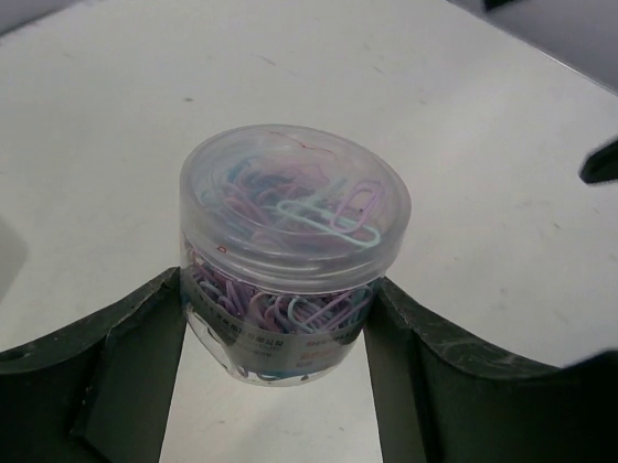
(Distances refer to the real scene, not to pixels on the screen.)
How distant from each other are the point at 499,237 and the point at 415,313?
0.36 meters

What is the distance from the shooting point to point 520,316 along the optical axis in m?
0.39

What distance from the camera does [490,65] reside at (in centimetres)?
54.9

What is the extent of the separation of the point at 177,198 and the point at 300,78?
212mm

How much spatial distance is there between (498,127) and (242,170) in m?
0.46

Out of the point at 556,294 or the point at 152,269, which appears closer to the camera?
the point at 152,269

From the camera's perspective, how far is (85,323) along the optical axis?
0.09m

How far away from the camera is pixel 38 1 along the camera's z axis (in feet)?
1.75

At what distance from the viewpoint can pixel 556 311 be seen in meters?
0.39

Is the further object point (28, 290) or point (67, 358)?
point (28, 290)

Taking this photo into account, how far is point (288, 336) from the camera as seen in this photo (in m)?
0.11

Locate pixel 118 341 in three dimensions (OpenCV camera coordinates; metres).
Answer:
(-0.039, 0.023, 0.087)

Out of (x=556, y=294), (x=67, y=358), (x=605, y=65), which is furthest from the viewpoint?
(x=605, y=65)

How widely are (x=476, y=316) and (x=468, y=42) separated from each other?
0.38 m

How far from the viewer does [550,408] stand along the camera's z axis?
0.05 m

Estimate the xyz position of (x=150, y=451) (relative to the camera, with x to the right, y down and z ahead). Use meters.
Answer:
(-0.040, 0.056, 0.108)

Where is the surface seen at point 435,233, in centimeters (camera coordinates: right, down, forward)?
(12.1, 0.2, 42.0)

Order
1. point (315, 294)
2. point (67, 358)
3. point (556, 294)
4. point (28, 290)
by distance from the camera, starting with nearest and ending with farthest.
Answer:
point (67, 358), point (315, 294), point (28, 290), point (556, 294)

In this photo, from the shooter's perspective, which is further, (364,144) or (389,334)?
(364,144)

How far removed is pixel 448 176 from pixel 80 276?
0.37 m

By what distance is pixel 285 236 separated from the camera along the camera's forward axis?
98 millimetres

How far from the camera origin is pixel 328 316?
109 millimetres

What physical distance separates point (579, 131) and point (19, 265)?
1.954 ft
